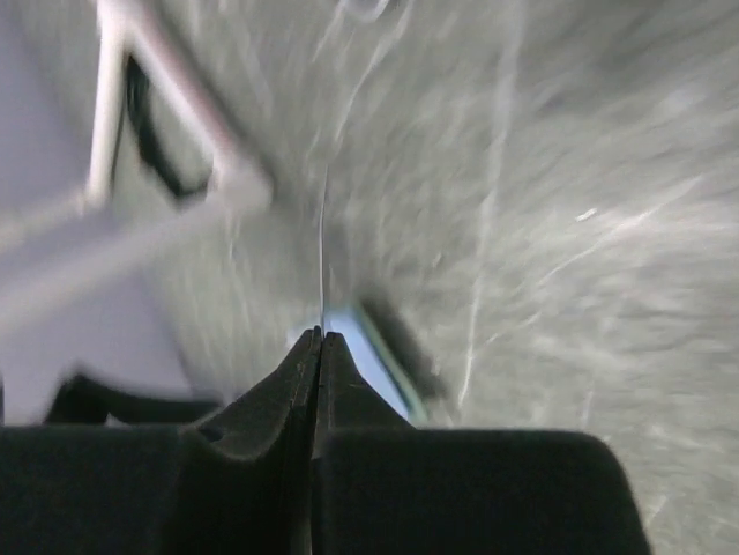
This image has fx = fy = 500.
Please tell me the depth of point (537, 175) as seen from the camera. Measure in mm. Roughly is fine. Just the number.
243
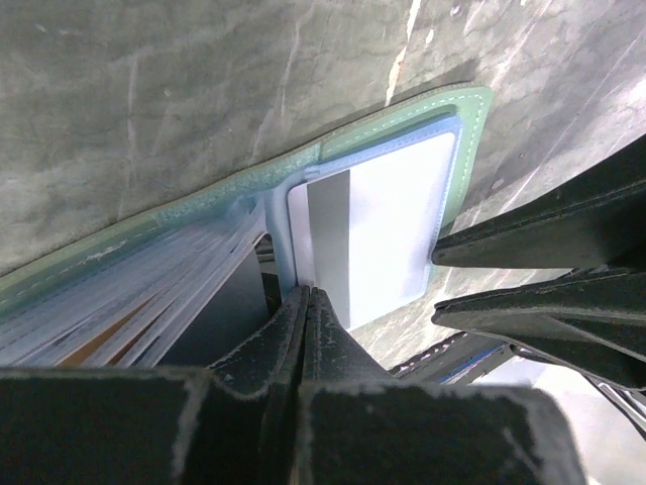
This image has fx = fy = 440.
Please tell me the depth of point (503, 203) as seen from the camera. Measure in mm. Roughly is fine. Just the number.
209
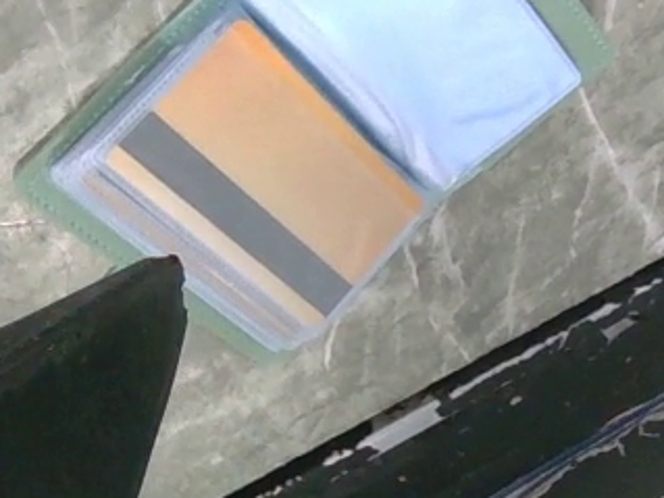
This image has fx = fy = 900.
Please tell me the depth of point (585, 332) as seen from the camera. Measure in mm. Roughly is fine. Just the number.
358
